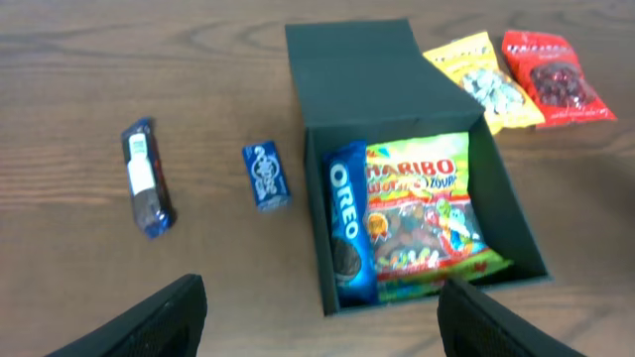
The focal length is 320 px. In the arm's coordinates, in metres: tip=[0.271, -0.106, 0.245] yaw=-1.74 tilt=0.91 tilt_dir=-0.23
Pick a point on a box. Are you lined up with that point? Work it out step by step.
Box: at (517, 214)
Where the gripper would land if lowered vertically: (296, 321)
Gap right in the picture: about 0.212 m
Gap up in the picture: about 0.097 m
Picture right, in the arm's axes = (cos(yaw), sin(yaw)) = (cos(-1.74), sin(-1.74)) = (-0.168, -0.986)
Picture up, in the arm's axes = (-sin(yaw), cos(yaw)) = (0.986, -0.168)
Move = gap right * picture right + gap up * picture up = 0.212 * (-0.168, -0.986) + 0.097 * (0.986, -0.168) = (0.060, -0.225) m
Goal = tip + move = (0.271, -0.106) + (0.060, -0.225) = (0.331, -0.331) m
Distance to move = sqrt(0.060^2 + (-0.225)^2) = 0.233 m
Lined up (within 0.02 m)? 0.233 >= 0.02, so no
